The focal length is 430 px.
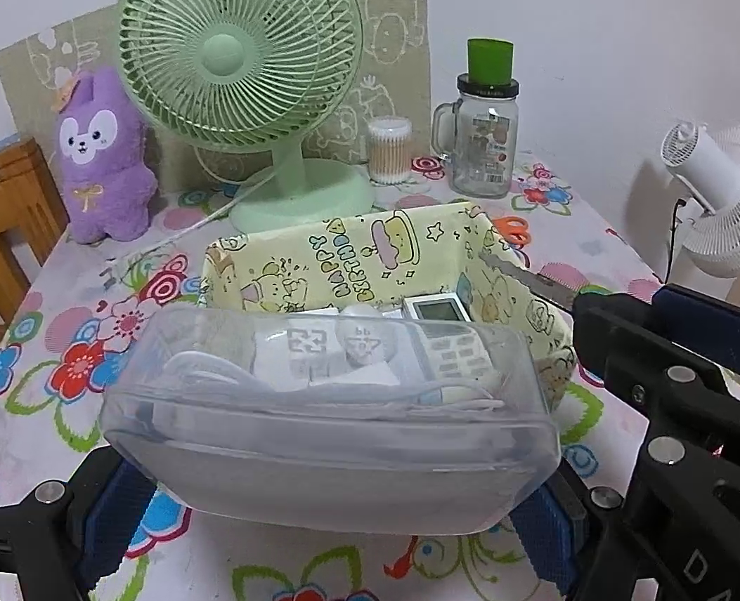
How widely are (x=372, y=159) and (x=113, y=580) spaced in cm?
51.8

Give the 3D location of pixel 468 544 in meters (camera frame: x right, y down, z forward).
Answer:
(0.061, 0.143, 0.221)

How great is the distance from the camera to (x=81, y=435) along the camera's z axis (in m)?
0.271

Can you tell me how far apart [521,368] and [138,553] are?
0.261 metres

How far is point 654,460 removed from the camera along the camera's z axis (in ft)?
0.182

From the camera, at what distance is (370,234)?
0.303 m

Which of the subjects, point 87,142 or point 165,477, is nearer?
point 165,477

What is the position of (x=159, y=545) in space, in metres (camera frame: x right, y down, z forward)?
(-0.127, 0.156, 0.215)

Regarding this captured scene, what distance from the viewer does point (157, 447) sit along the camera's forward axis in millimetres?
69

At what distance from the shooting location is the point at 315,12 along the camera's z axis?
0.271 metres

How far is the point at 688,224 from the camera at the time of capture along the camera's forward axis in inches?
23.70

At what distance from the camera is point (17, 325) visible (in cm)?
36.2

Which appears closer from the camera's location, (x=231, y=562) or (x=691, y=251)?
(x=231, y=562)

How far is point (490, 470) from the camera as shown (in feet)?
0.227

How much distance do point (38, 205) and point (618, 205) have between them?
1016 millimetres

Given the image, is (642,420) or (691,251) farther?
(691,251)

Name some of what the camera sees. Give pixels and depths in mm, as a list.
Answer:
- yellow cartoon-print storage box (377,253): 312 mm

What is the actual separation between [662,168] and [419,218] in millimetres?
738
